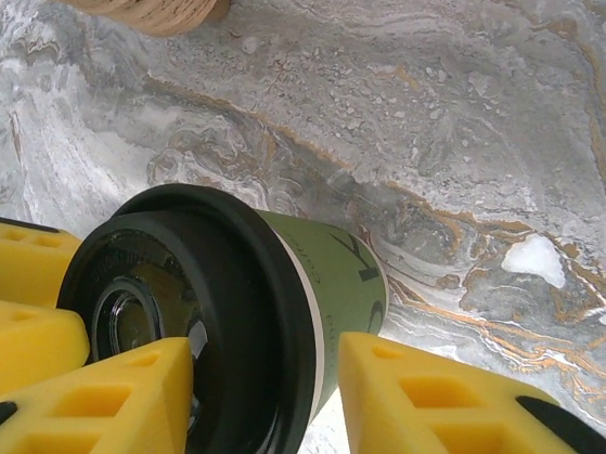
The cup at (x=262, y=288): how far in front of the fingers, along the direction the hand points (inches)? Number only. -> 0.4
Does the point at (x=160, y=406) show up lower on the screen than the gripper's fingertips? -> yes
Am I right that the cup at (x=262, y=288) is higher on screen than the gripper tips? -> yes
